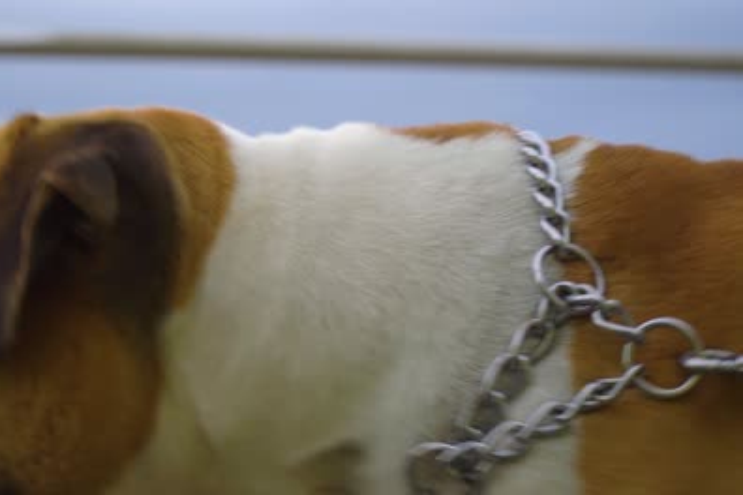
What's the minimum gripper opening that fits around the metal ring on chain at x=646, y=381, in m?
Best guess: 0.034 m.
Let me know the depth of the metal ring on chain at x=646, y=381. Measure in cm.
About 74.9 cm.
